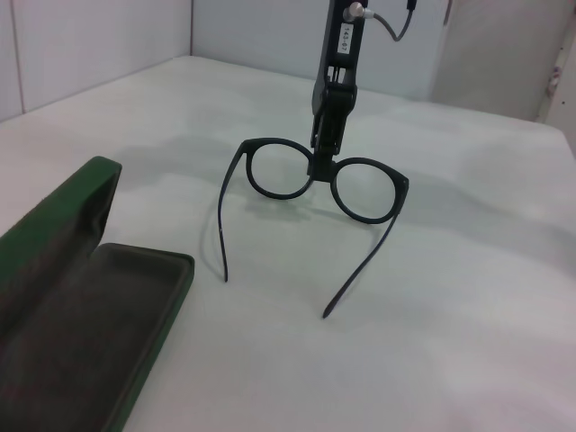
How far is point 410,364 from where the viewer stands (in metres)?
0.319

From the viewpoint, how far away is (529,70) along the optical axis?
173.9 centimetres

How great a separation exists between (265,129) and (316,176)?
20.6cm

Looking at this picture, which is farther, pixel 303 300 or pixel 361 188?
pixel 361 188

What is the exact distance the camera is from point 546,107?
1.791 metres

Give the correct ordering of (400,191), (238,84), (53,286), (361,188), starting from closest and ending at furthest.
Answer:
(53,286)
(400,191)
(361,188)
(238,84)

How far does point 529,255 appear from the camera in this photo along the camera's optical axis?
448 mm

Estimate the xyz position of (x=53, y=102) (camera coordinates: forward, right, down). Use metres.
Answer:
(0.605, -0.250, -0.128)

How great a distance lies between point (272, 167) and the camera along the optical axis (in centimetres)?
54.4

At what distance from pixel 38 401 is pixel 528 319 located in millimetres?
301

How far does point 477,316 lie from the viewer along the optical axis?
0.367 meters

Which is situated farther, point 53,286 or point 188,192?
point 188,192

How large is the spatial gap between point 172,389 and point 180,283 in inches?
2.81

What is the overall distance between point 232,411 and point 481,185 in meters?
0.393

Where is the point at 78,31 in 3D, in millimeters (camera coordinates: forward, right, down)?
(614, -226, -207)

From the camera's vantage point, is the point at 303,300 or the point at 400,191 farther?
the point at 400,191

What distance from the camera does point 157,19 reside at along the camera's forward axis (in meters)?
0.768

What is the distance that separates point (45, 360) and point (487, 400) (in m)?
0.230

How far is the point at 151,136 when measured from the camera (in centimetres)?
57.2

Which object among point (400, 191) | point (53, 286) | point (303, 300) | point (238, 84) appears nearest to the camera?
point (53, 286)

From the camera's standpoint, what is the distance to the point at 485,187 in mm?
562

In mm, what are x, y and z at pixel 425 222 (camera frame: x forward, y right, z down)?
(478, 124, 4)

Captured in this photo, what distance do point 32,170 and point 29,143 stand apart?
0.057m
